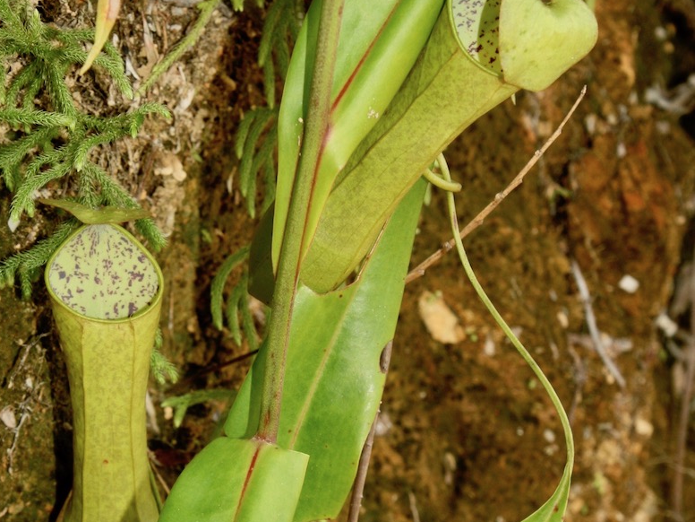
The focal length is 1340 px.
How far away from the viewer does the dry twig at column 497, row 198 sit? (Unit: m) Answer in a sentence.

The dry twig at column 497, row 198 has a depth from the camera of 0.461 m.

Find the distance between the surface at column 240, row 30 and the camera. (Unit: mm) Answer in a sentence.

From where the picture was taken, the surface at column 240, row 30 is about 529 mm away.

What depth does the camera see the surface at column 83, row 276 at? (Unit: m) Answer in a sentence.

From the lens, the surface at column 83, row 276 is about 0.424 m away.

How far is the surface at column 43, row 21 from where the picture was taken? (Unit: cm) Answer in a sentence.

From the viewpoint of this photo, the surface at column 43, row 21 is 47.5 cm away.

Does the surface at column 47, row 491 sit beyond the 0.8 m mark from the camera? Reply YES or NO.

NO.

